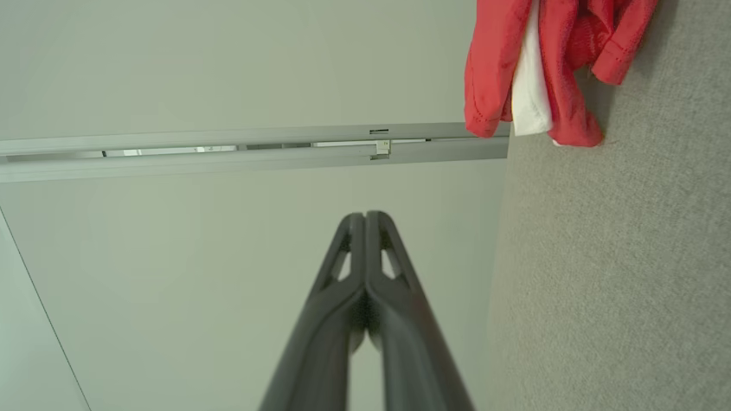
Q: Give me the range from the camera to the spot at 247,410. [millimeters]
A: 1003 mm
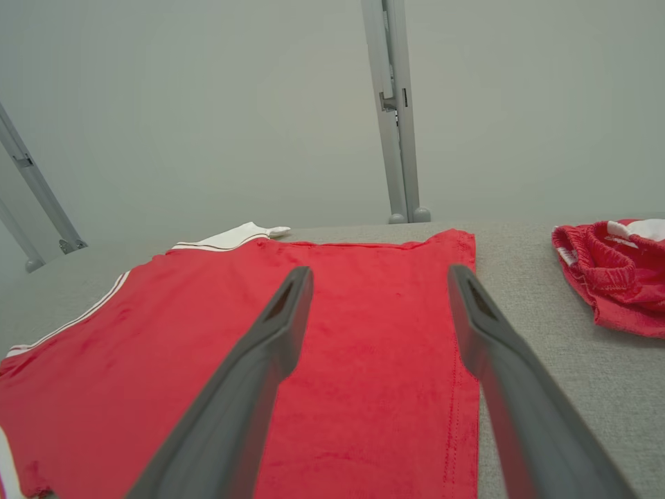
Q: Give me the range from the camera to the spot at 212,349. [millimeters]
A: 297 mm
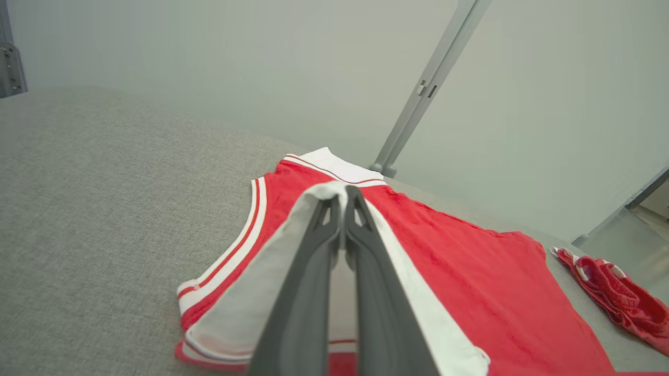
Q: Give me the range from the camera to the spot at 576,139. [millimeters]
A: 742 mm
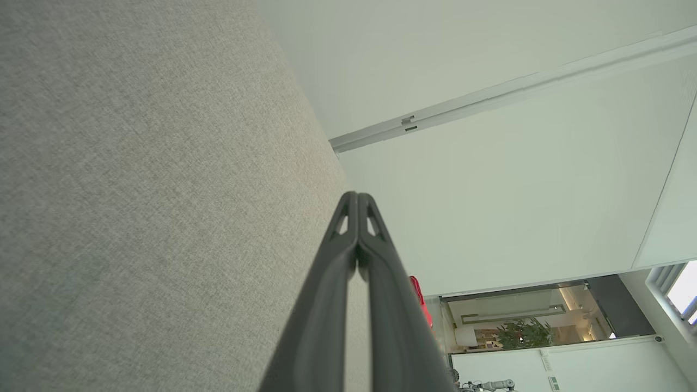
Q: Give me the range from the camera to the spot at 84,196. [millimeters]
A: 120 mm
